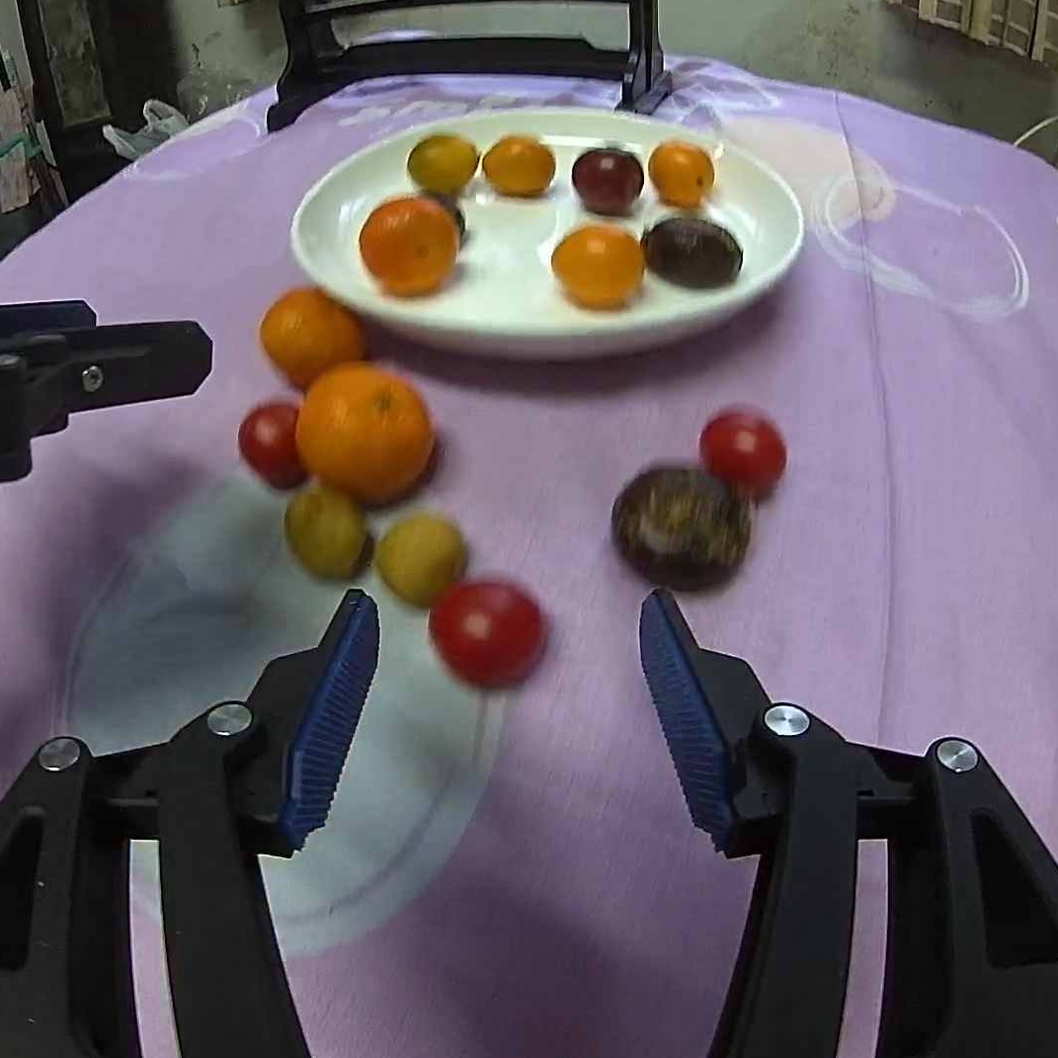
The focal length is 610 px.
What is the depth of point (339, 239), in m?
0.294
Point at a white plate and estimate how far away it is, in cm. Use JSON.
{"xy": [505, 303], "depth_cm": 26.1}
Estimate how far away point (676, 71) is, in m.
0.485
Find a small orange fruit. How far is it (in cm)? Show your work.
Location: (598, 264)
Opposite edges: (552, 267), (644, 267)
Span in the image = 644 - 552 = 92 px
True span ≈ 3.8 cm
Distance = focal length * true span / span in the image = 610 * 3.8 / 92 = 25.2 cm
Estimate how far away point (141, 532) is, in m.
0.200
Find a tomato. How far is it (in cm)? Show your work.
Location: (488, 624)
Opposite edges: (430, 634), (544, 634)
Span in the image = 544 - 430 = 114 px
True span ≈ 2.9 cm
Distance = focal length * true span / span in the image = 610 * 2.9 / 114 = 15.5 cm
